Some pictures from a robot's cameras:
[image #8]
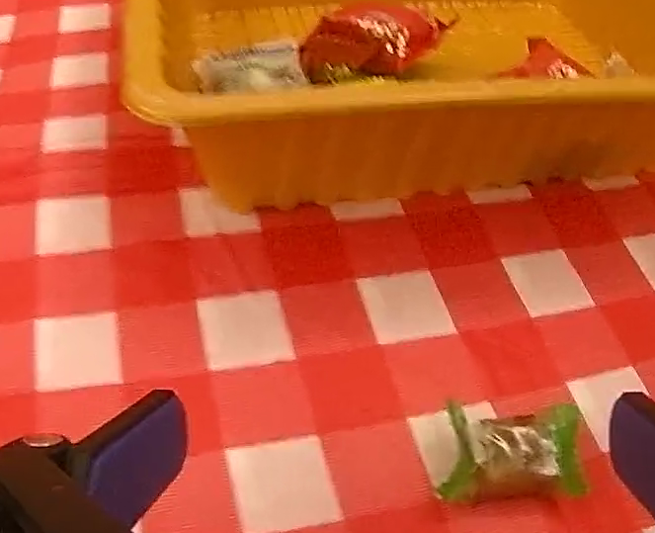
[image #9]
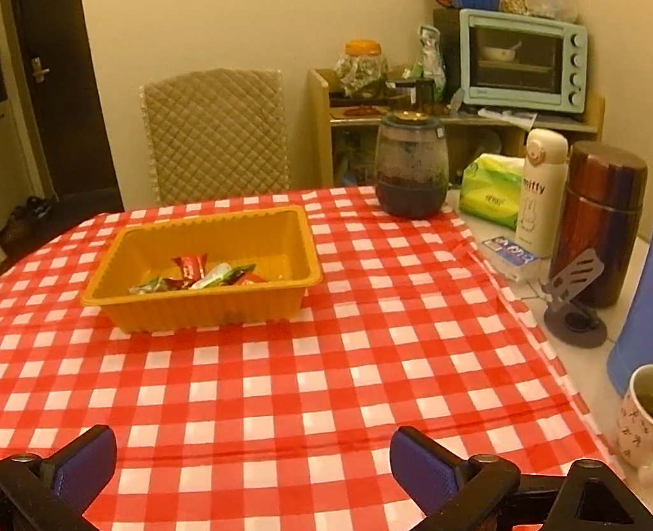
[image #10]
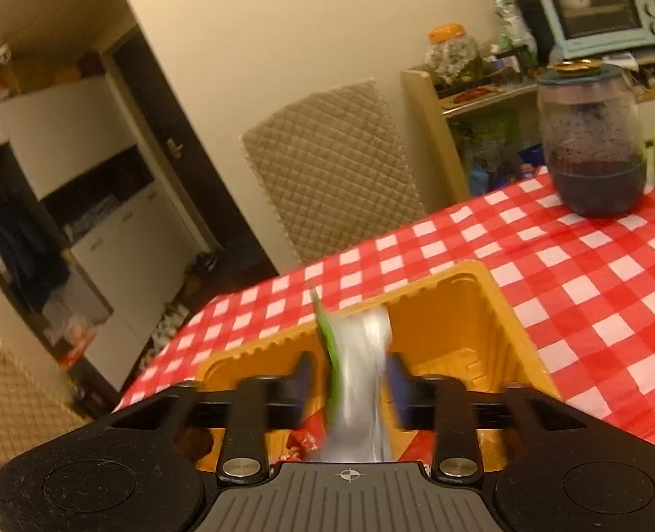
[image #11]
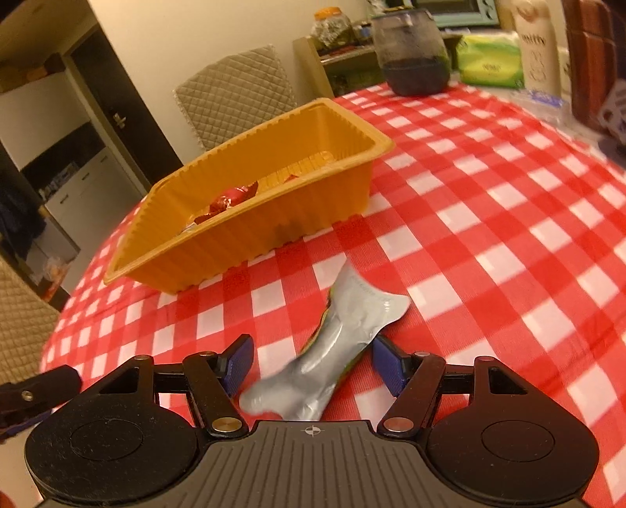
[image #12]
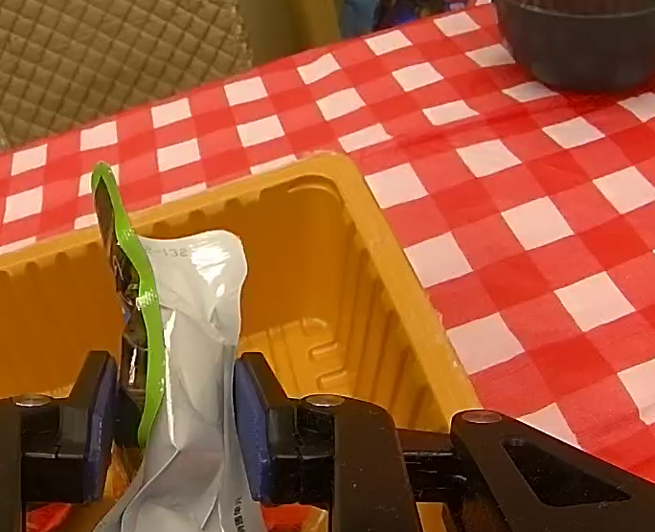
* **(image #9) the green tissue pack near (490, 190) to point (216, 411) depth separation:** 35.6 cm.
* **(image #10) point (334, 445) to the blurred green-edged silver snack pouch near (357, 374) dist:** 2.7 cm.
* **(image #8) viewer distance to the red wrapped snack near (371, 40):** 32.1 cm.
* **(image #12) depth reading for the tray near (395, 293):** 24.0 cm.
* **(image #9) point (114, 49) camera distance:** 143.1 cm.
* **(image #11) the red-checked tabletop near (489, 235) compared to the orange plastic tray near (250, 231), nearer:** The red-checked tabletop.
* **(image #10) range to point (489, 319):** 23.8 cm.
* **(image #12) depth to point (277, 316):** 32.3 cm.
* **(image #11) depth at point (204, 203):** 38.7 cm.
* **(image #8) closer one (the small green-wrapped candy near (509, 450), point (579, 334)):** The small green-wrapped candy near (509, 450).
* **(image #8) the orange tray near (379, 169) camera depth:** 26.8 cm.
